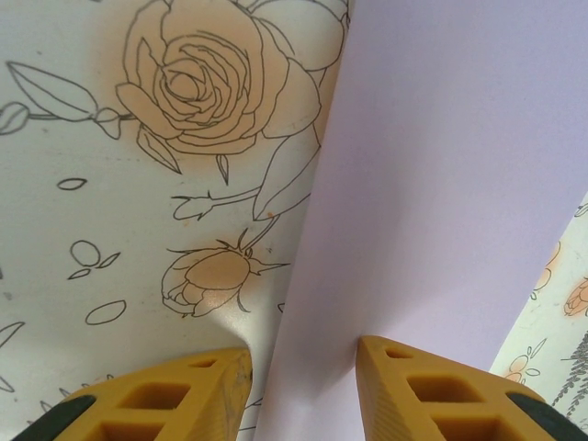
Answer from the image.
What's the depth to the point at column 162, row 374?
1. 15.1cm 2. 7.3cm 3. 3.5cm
2

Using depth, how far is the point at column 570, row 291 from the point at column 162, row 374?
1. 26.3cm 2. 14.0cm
2

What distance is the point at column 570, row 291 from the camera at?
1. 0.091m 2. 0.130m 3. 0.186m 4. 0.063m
2

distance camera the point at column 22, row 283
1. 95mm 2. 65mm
2

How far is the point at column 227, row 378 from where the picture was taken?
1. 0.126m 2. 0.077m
2

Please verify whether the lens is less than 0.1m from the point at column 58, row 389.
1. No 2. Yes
2

